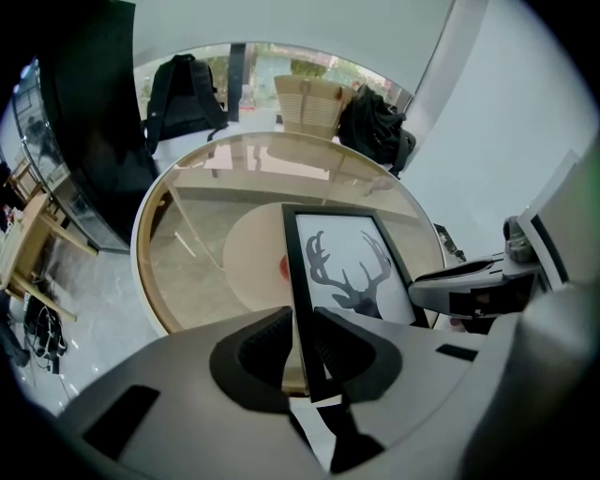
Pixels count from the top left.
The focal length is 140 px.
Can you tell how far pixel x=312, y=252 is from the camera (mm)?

About 138 millimetres.

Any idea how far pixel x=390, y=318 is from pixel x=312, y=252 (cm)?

Somewhere around 11.0 centimetres.

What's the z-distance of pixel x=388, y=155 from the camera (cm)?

That's 52.2 centimetres.

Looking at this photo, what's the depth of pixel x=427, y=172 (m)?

That's 0.601 metres.

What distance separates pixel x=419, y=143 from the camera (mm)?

500 millimetres.

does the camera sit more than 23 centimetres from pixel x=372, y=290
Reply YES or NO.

NO

